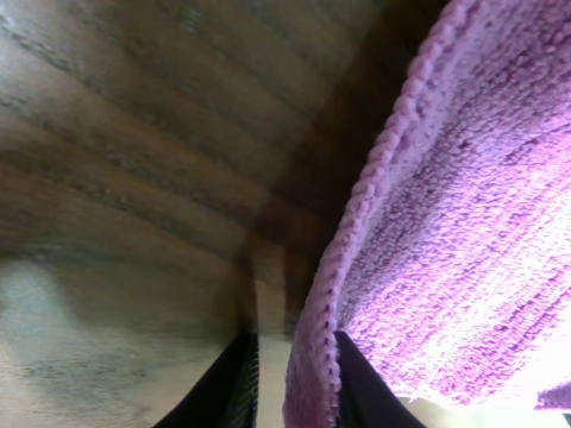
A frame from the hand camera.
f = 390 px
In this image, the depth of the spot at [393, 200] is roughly 3 inches.
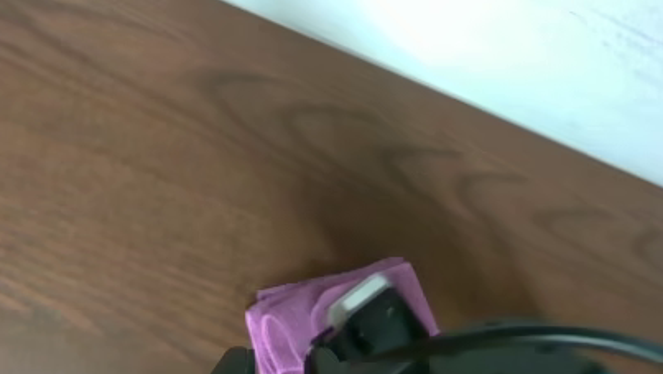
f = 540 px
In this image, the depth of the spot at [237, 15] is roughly 22 inches.
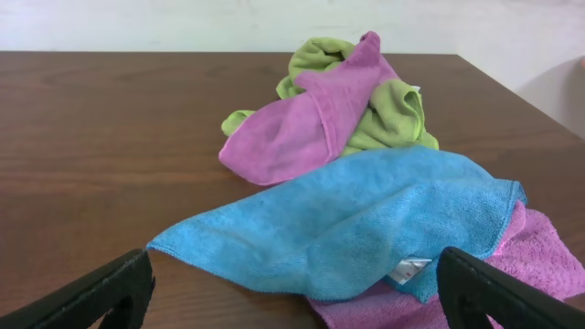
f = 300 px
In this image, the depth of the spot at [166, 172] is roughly 13 inches.
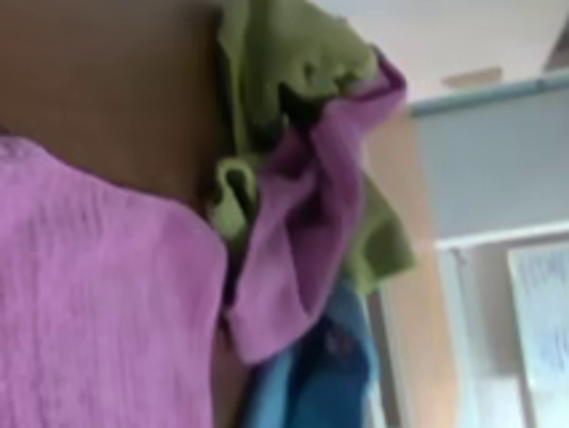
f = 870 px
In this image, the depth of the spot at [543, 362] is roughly 143 inches.
